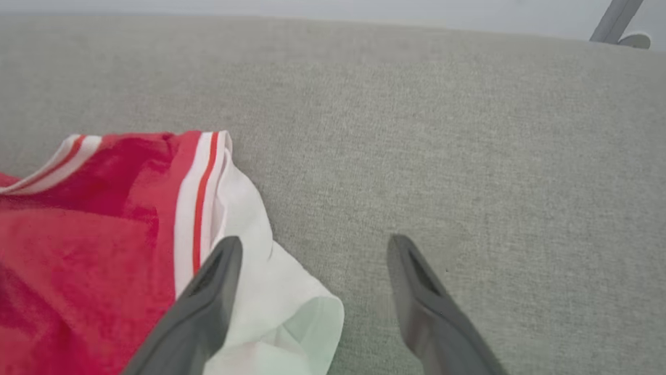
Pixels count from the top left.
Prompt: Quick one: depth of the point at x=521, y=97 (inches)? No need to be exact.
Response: About 11 inches

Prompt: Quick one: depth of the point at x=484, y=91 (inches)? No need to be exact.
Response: About 11 inches

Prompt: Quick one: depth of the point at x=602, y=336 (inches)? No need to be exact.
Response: About 7 inches

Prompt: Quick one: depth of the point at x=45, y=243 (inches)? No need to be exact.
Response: About 6 inches

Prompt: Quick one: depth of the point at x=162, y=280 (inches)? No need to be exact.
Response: About 6 inches

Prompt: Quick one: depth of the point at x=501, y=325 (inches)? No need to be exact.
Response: About 7 inches

